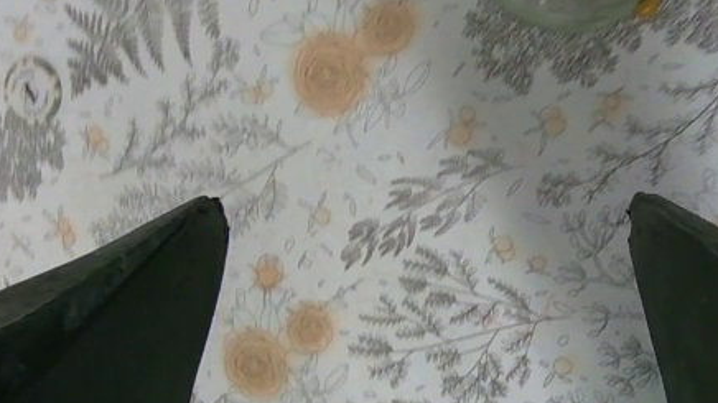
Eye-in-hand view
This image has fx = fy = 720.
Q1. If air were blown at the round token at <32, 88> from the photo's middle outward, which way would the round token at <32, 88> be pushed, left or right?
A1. left

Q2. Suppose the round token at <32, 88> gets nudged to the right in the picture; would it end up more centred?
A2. yes

